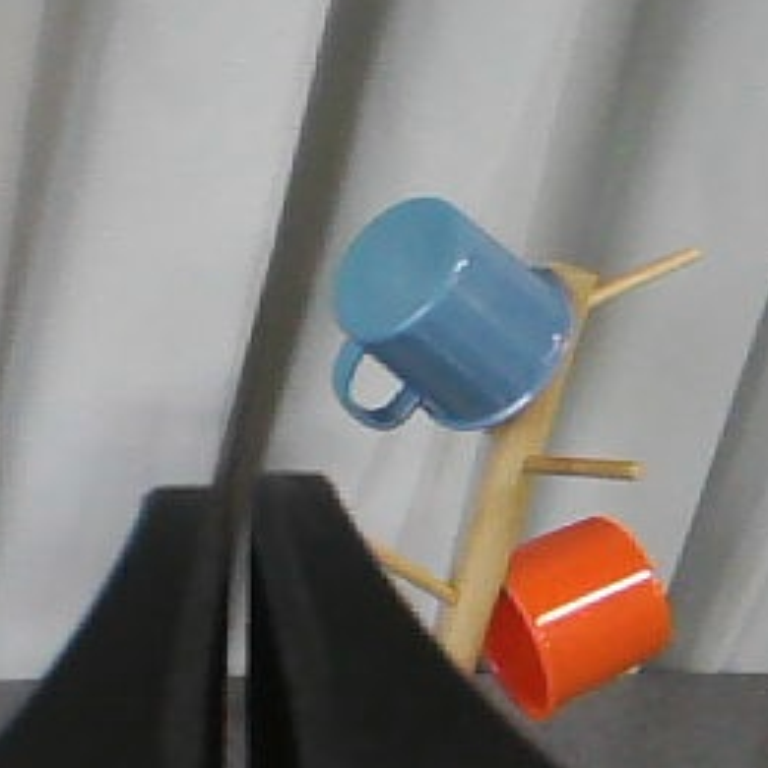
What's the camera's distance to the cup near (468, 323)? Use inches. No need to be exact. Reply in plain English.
The camera sees the cup near (468, 323) at a depth of 21in.
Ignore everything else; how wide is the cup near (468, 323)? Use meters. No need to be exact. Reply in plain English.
The true width of the cup near (468, 323) is 0.09m.
